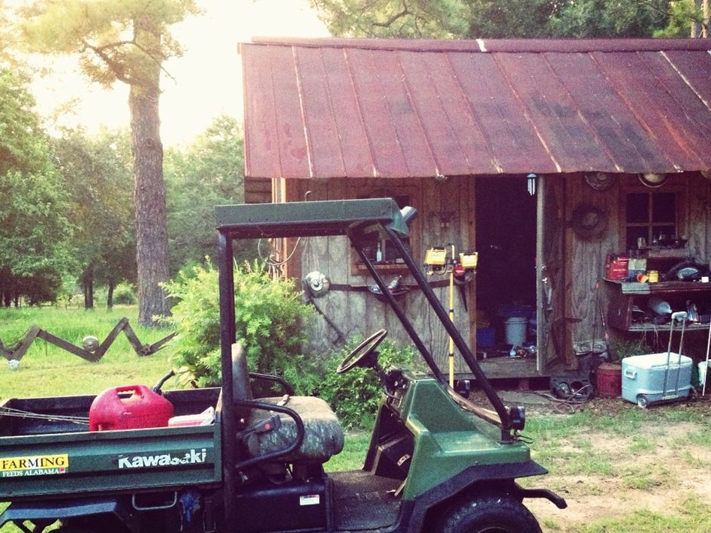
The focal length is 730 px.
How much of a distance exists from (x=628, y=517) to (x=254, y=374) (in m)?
3.00

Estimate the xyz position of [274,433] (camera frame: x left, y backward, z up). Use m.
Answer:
(0.46, -4.21, -0.96)

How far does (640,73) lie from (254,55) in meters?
5.95

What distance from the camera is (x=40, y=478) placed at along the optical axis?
3.89 m

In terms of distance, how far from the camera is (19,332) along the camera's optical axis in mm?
14960

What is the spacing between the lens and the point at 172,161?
136 ft

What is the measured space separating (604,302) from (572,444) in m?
3.26

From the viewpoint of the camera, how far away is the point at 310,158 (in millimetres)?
9150

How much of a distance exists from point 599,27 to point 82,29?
16791mm

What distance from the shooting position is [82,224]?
32205 millimetres

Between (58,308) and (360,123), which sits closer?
(360,123)

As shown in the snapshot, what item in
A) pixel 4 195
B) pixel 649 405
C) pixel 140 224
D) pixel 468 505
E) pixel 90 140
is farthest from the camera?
pixel 90 140

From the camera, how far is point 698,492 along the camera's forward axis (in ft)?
19.5

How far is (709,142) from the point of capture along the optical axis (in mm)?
9865

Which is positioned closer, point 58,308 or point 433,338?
point 433,338

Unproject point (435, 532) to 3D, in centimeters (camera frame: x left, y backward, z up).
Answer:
(-45, -411, -150)

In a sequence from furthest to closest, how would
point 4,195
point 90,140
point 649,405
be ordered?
point 90,140, point 4,195, point 649,405

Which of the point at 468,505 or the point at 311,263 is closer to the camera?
the point at 468,505

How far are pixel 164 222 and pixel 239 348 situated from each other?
39.3 feet

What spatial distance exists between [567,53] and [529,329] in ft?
14.7

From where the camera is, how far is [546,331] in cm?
954

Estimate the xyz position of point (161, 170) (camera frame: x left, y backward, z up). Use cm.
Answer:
(413, -1570, 206)

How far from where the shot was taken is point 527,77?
1099cm
